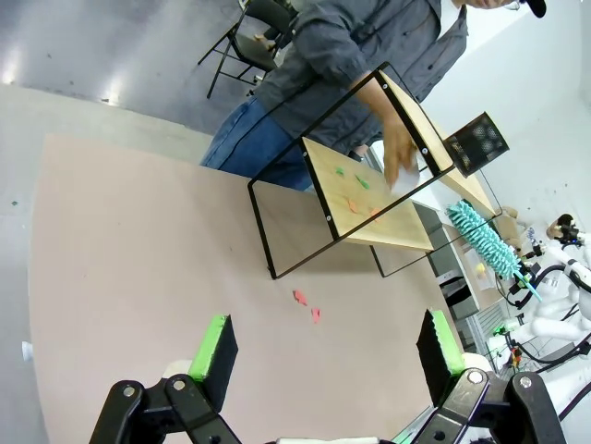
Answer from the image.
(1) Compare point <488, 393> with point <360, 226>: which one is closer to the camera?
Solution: It's point <488, 393>.
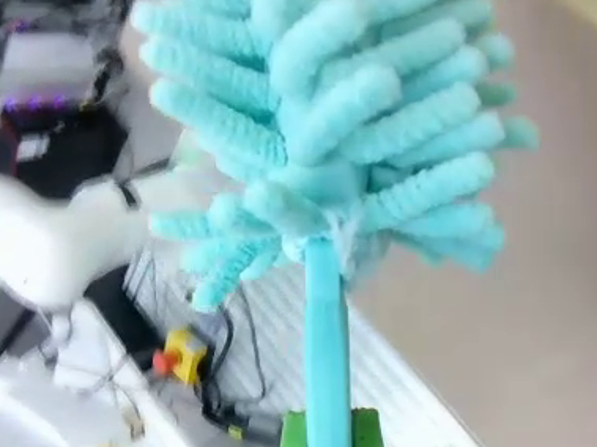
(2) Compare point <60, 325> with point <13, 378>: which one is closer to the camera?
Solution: It's point <13, 378>.
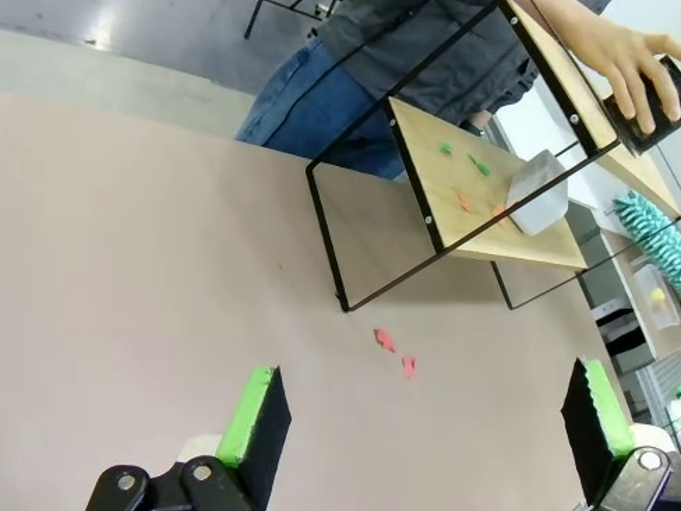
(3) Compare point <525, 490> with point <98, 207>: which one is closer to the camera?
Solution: It's point <98, 207>.
